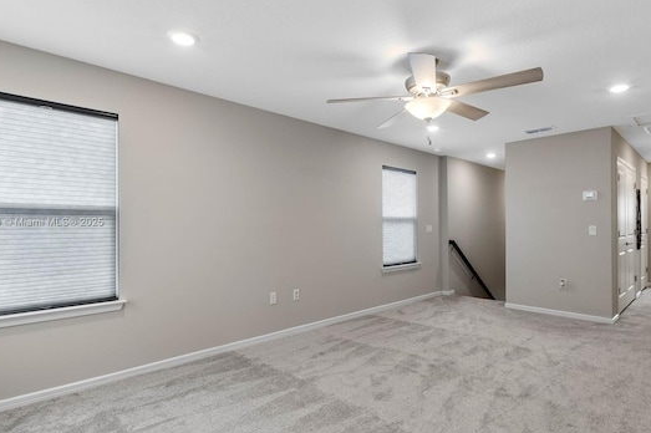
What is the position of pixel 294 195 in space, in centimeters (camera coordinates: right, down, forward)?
(-35, -23, 442)

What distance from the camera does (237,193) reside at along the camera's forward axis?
392 centimetres

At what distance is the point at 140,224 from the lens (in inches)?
129

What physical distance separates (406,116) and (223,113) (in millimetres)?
1951

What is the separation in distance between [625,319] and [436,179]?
331cm

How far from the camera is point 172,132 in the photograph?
11.4ft

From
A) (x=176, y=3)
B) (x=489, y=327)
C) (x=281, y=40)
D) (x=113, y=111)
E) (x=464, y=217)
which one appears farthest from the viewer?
(x=464, y=217)

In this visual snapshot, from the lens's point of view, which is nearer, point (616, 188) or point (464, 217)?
point (616, 188)

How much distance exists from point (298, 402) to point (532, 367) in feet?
6.76

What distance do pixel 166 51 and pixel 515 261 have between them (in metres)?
5.07

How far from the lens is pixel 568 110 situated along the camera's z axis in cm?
395

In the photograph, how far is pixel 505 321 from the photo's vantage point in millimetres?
4787

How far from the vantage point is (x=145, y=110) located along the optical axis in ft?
10.9

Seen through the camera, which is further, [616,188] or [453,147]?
[453,147]

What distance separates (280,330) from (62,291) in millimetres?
2076

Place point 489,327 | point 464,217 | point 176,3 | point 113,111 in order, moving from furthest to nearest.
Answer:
point 464,217 → point 489,327 → point 113,111 → point 176,3

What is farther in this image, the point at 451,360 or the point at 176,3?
the point at 451,360

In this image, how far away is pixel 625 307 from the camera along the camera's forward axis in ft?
17.2

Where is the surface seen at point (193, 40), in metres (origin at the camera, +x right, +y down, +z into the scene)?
(-0.88, -1.18, 2.62)

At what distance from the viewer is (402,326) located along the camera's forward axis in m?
4.62

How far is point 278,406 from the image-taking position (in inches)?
104

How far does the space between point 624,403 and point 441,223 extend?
423 cm

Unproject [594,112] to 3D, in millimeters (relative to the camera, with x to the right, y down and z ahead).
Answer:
(2906, -1120, 4012)
